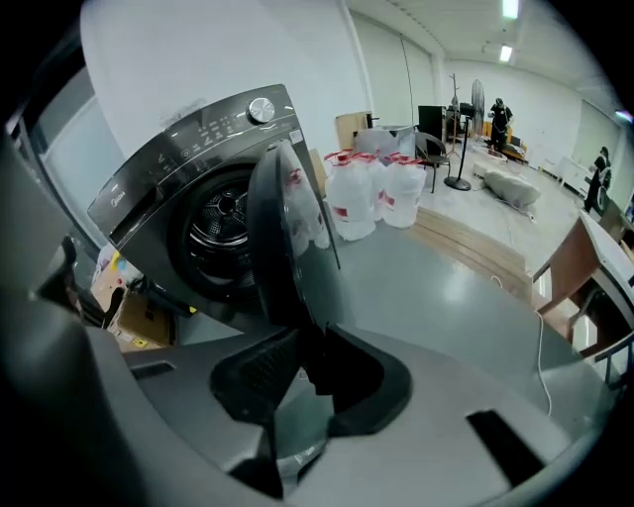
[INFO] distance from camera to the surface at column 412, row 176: 81 centimeters.
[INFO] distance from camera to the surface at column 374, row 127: 146 centimeters.
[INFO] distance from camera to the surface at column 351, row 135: 142 centimeters.
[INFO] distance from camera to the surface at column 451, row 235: 93 centimeters.
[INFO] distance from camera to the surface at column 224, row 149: 27 centimeters.
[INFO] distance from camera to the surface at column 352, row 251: 92 centimeters.
